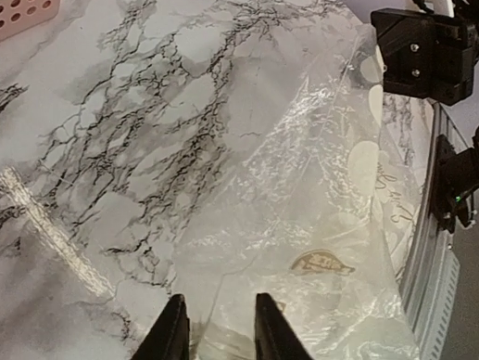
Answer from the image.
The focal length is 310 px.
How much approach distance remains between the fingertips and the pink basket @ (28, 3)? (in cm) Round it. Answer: ~16 cm.
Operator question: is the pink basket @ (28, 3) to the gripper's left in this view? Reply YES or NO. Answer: YES.
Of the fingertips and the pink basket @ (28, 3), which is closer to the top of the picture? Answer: The pink basket @ (28, 3).
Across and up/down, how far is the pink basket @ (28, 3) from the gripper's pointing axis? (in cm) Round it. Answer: Left: 15 cm, then up: 11 cm.
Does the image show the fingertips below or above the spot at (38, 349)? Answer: Above.
